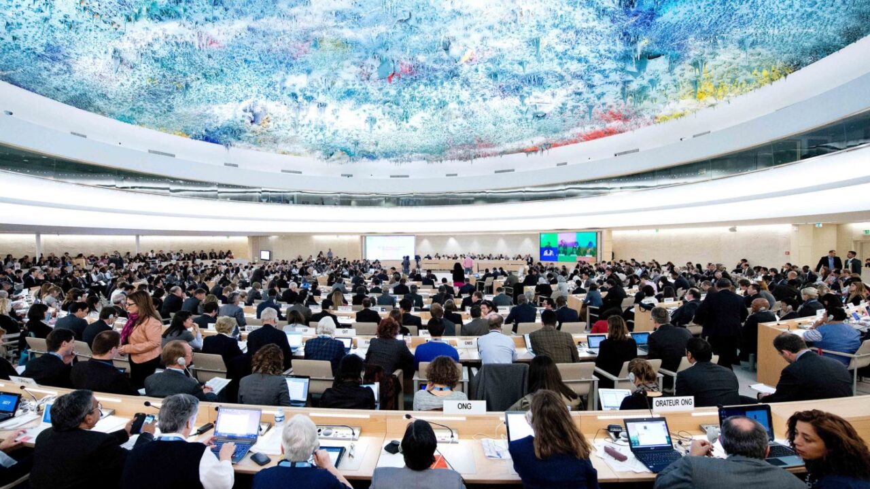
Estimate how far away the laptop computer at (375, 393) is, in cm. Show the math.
Opposite edges: (373, 382), (376, 409)
True size ≈ 26.1 cm
Apparent size = √((376 - 373)² + (409 - 382)²) = 27 px
Focal length ≈ 430 px
Distance from the camera = focal length · true size / apparent size = 430 · 26.1 / 27 = 415.7 cm
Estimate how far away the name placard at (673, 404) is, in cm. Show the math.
Opposite edges: (651, 405), (694, 403)
True size ≈ 33.4 cm
Apparent size = √((694 - 651)² + (405 - 403)²) = 43 px
Distance from the camera = focal length · true size / apparent size = 430 · 33.4 / 43 = 334.0 cm
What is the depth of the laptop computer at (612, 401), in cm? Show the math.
Opposite edges: (598, 393), (631, 393)
True size ≈ 29.5 cm
Apparent size = 631 - 598 = 33 px
Distance from the camera = focal length · true size / apparent size = 430 · 29.5 / 33 = 384.4 cm
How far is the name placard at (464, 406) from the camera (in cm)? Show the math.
Opposite edges: (442, 407), (486, 407)
True size ≈ 35.0 cm
Apparent size = 486 - 442 = 44 px
Distance from the camera = focal length · true size / apparent size = 430 · 35.0 / 44 = 342.0 cm
